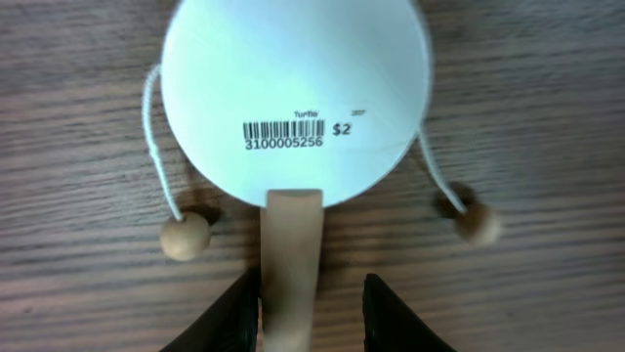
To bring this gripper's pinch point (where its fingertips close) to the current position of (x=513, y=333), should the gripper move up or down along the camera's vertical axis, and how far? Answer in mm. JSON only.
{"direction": "down", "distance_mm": 37}

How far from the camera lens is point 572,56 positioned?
0.072 metres

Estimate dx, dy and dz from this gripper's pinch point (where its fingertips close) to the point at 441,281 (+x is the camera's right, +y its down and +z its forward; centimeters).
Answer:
(4.7, 0.3, 1.7)

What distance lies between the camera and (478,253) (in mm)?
106

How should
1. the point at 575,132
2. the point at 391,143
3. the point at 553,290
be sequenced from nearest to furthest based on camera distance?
the point at 391,143 < the point at 575,132 < the point at 553,290

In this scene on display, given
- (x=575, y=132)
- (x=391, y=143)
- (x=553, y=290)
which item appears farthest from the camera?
(x=553, y=290)

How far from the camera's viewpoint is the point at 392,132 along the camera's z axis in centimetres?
6.2

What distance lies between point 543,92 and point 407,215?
4.6cm

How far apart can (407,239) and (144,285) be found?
3.19 inches

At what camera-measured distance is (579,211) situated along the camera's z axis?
0.333 ft

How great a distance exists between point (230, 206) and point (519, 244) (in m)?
0.096

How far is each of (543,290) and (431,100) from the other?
0.337 feet

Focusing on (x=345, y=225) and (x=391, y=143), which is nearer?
(x=391, y=143)

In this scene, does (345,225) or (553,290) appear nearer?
(345,225)

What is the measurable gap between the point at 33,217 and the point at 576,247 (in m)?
0.167

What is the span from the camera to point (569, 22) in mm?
68

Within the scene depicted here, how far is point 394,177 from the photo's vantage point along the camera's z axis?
8.4cm

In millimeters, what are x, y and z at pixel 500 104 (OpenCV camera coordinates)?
(46, -18, 76)

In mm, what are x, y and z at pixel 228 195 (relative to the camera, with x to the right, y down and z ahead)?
(-22, 5, 80)

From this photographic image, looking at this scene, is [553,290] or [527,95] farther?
[553,290]

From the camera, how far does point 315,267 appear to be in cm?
8.2

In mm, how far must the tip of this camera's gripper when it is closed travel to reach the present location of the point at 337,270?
11

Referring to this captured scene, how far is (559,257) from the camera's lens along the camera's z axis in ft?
0.373

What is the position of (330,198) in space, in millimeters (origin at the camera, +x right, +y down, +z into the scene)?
(4, 5, 69)

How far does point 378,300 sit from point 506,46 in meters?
0.064

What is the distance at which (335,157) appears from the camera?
0.205 feet

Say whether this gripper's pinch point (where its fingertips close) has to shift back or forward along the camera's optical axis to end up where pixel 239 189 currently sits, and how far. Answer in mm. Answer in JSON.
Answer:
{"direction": "back", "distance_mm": 31}
